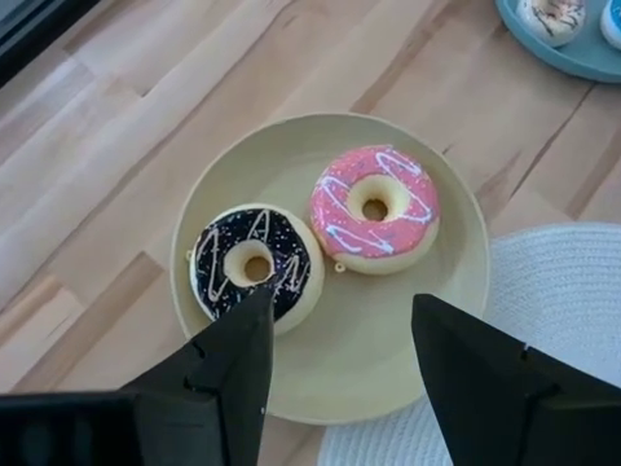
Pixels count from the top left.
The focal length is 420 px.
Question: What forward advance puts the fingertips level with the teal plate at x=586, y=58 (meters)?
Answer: It's 0.240 m.

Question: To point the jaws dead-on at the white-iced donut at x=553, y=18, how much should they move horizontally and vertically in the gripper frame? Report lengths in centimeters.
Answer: Move 16.7 cm right and 10.2 cm up.

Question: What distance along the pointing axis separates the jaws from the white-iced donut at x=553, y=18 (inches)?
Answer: Roughly 9.6 in.

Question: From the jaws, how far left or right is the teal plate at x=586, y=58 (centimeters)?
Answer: Maybe 19.5 cm right.

